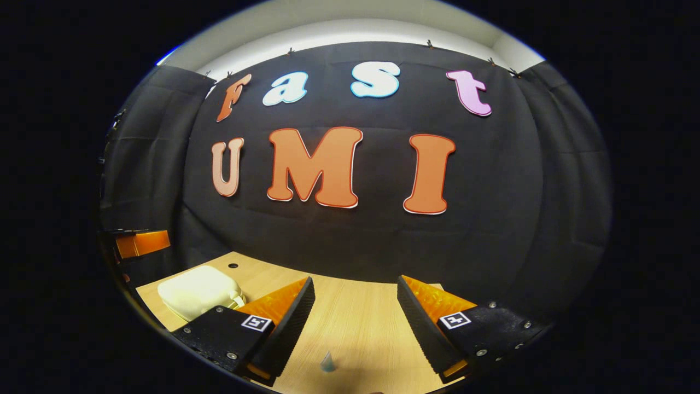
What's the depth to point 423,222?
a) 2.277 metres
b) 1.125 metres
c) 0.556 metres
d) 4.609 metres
c)
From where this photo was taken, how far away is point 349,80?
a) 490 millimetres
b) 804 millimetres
a)
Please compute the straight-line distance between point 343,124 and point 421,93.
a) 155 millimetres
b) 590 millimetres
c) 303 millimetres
c)
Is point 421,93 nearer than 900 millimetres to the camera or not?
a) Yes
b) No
a)
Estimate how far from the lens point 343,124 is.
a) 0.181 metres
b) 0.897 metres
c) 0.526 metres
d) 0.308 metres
c)
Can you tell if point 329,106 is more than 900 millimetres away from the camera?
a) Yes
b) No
b)
